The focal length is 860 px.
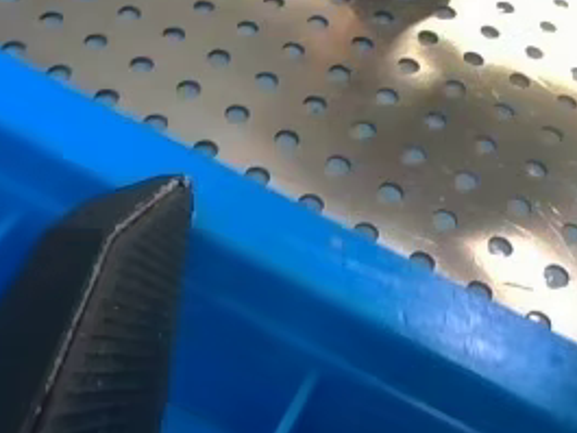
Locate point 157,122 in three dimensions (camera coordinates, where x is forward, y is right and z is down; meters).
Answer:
(0.221, -0.033, -0.024)

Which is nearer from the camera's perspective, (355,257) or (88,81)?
(355,257)

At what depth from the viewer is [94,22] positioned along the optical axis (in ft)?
0.783

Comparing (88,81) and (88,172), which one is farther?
(88,81)

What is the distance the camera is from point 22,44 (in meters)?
0.231

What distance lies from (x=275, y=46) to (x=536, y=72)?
78 millimetres

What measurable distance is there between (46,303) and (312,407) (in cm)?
7.8

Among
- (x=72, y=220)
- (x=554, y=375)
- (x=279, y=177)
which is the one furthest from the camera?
(x=279, y=177)

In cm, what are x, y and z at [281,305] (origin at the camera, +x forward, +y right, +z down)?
(13.2, -0.1, 1.3)

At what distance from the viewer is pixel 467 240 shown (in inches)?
8.15

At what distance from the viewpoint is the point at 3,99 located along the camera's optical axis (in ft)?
0.462

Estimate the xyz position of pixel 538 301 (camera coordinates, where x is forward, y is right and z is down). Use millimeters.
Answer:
(199, 58, 20)

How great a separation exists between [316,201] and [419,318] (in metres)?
0.088

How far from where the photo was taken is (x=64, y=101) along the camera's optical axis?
142mm

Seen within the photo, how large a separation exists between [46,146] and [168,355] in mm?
55

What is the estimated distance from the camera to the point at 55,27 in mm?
238

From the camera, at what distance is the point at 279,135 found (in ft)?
0.731

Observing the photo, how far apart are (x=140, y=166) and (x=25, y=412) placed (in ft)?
0.244

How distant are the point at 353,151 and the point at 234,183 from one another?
3.50 inches

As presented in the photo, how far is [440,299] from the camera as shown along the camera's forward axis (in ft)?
0.419

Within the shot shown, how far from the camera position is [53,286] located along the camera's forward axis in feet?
0.251

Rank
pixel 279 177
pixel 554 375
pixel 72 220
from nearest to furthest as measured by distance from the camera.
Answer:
1. pixel 72 220
2. pixel 554 375
3. pixel 279 177

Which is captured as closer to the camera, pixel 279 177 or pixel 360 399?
pixel 360 399
